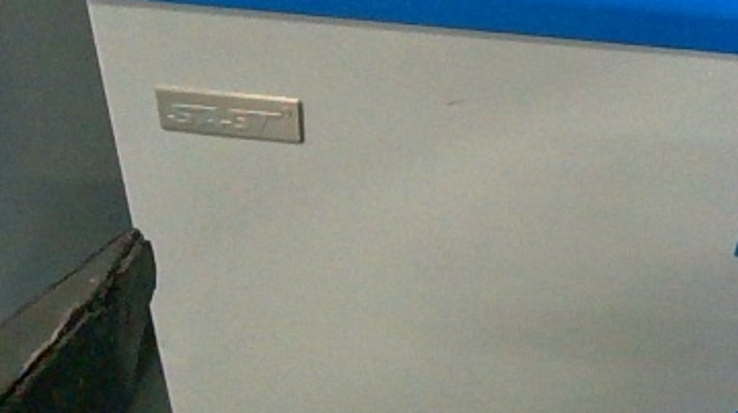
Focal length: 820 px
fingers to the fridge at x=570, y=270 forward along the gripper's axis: 226 mm
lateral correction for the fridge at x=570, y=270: right
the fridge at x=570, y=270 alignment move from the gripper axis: right 73 mm, down 206 mm
